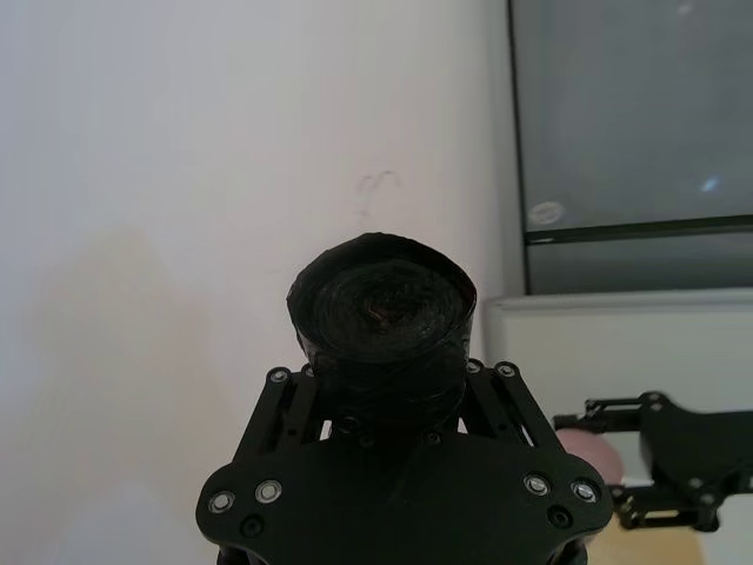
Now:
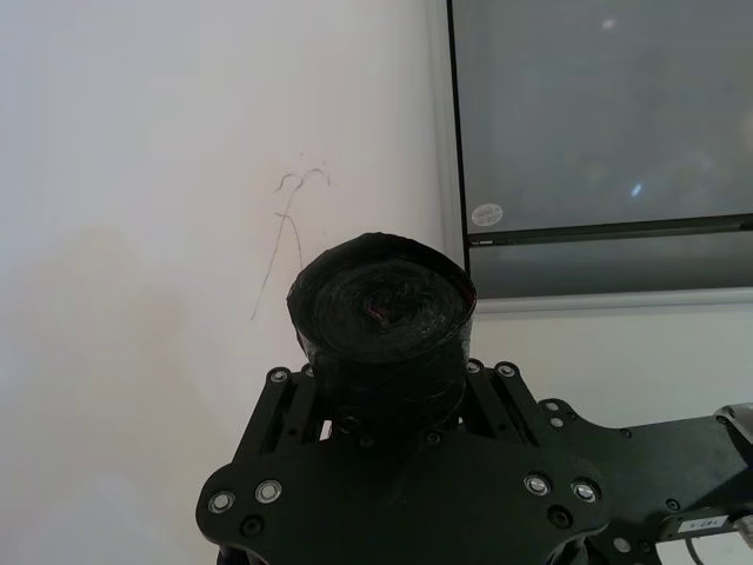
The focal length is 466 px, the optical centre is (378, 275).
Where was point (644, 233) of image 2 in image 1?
[714, 230]
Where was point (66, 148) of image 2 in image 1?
[209, 161]
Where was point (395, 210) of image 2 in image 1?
[458, 209]
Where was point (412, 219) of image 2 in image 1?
[473, 218]
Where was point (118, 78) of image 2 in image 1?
[242, 103]
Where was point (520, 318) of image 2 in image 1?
[581, 315]
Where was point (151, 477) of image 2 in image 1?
hidden
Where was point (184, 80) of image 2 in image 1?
[287, 101]
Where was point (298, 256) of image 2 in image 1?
hidden
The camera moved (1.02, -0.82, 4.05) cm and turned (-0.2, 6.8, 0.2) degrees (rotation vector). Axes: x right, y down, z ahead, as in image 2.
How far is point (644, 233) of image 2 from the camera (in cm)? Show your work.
Match in image 1: (714, 230)
Lens distortion: small
Corrected for the turn = (714, 230) rotated by (0.2, -6.8, -0.2) degrees = (636, 231)
Disparity in x = 636 − 644 = -8 px, too small to triangulate
Depth by eye ≈ 93.7 cm
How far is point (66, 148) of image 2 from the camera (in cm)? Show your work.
Match in image 1: (209, 161)
Lens distortion: small
Corrected for the turn = (209, 161) rotated by (0.2, -6.8, -0.2) degrees = (143, 154)
Disparity in x = 143 − 66 = 77 px
Pixels from centre = 143 − 378 = -235 px
Depth = (focal length × move right − pixels from centre × move ahead) ÷ disparity = (466 × 1.02 − (-235) × 4.05) ÷ 77 = (475.32 − (-951.75)) ÷ 77 = 1427.07 ÷ 77 = 18.5 cm
